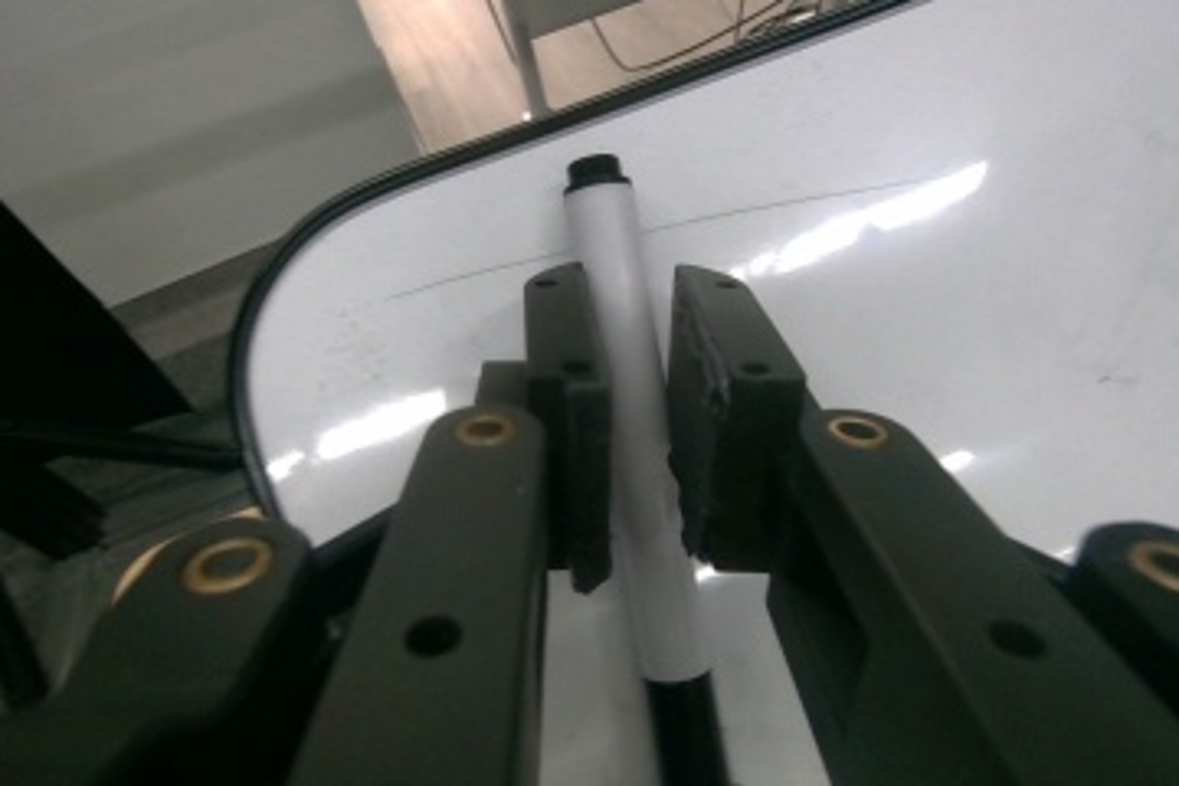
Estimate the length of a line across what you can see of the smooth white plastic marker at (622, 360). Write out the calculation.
Real size ≈ 7.5 cm
Edge pixels: (591, 160), (673, 684)
Apparent size = √((673 − 591)² + (684 − 160)²) = 530 px
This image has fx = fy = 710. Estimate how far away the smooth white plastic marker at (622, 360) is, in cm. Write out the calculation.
Distance from the camera = focal length × real size ÷ apparent size = 710 × 7.5 ÷ 530 = 10.0 cm
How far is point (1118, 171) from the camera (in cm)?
11.6
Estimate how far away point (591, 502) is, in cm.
8.2
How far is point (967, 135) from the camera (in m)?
0.11
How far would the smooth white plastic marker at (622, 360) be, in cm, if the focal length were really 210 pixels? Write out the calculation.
Distance from the camera = focal length × real size ÷ apparent size = 210 × 7.5 ÷ 530 = 3.0 cm
